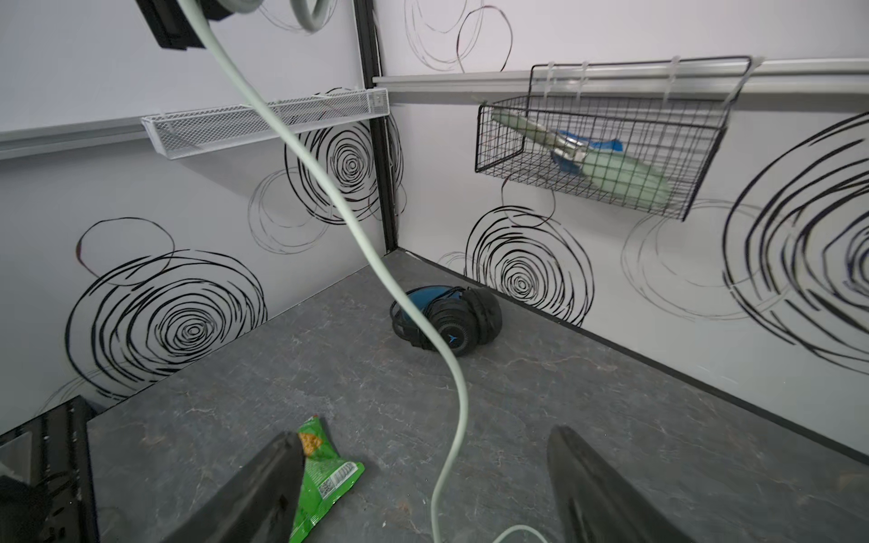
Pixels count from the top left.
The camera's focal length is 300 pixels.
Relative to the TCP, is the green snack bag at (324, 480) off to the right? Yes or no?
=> No.
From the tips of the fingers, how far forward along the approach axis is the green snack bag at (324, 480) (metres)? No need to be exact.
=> 0.16
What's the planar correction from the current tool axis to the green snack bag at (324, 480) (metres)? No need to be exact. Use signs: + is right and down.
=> [-0.12, 0.29]
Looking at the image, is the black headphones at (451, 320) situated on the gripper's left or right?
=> right
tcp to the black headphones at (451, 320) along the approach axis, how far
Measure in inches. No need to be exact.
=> 15
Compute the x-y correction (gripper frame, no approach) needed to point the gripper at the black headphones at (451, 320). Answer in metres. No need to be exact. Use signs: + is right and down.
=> [0.05, 0.22]
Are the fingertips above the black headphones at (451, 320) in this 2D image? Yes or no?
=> No.
